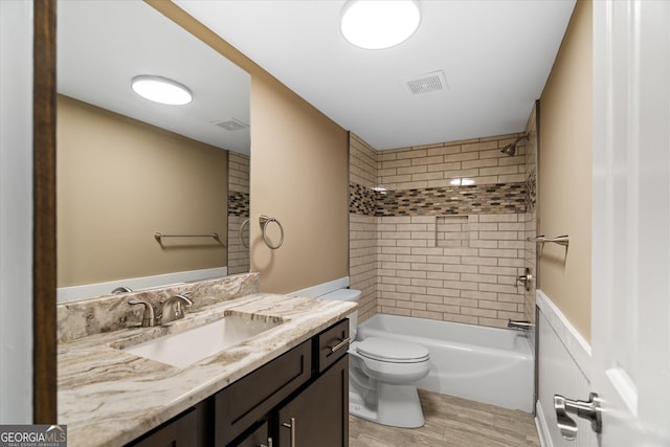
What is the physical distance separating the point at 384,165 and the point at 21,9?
354 cm

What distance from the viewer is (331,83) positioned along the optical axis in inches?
80.4

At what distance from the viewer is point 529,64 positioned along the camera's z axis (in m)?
1.78

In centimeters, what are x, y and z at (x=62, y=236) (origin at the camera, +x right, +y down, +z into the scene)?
(-87, 4, 97)

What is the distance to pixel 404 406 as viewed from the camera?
2215mm

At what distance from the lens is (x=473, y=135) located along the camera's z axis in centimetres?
308

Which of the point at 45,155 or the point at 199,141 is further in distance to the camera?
the point at 199,141

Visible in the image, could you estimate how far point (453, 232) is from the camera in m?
3.29

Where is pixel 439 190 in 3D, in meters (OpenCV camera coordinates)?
(1.14, -0.37, 3.34)

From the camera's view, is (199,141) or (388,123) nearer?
(199,141)

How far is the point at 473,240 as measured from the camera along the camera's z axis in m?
3.19

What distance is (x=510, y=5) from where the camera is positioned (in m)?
1.33

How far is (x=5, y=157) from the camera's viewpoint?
0.77 ft

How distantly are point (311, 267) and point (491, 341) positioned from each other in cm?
200

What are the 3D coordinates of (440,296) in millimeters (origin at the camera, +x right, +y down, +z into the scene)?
(1135, 791, 3297)

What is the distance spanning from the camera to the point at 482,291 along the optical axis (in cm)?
312

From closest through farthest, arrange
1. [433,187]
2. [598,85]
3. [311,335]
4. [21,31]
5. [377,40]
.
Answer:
[21,31], [598,85], [311,335], [377,40], [433,187]

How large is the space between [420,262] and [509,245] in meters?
0.89

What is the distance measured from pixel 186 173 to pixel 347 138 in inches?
73.2

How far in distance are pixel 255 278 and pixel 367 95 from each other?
1495 mm

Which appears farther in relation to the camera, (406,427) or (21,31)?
(406,427)

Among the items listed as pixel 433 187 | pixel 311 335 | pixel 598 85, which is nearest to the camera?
pixel 598 85

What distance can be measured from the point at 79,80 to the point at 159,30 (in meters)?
0.45
